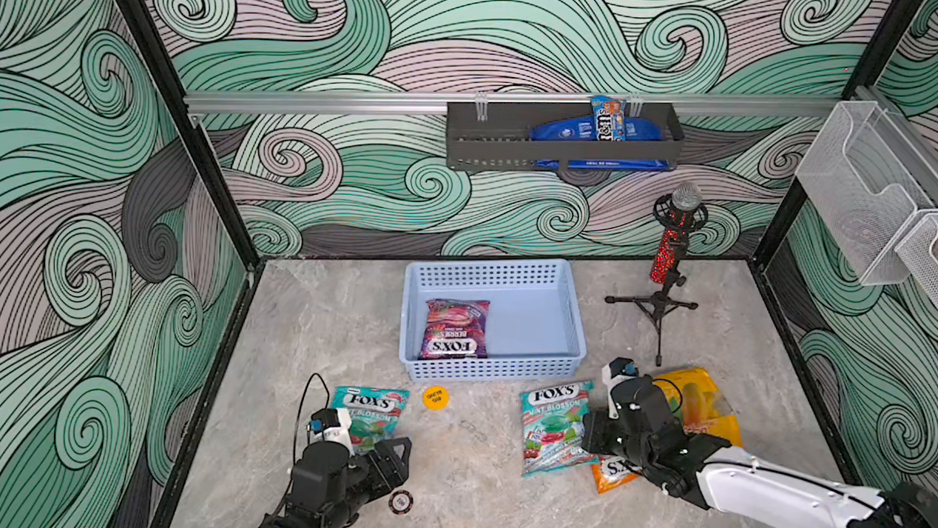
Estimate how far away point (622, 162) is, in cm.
90.6
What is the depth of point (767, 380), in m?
1.031
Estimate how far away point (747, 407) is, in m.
0.996
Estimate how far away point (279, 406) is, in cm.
100.0
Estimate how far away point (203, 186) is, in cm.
108.5
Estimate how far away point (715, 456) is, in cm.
62.0
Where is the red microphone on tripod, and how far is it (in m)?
(677, 214), 0.977 m
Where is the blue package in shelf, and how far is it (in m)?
(574, 128), 0.949 m
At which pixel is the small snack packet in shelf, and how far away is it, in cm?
(609, 112), 92.4 cm
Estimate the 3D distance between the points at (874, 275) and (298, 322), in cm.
102.5
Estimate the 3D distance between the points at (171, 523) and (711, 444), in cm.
82.0
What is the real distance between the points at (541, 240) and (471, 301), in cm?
25.6
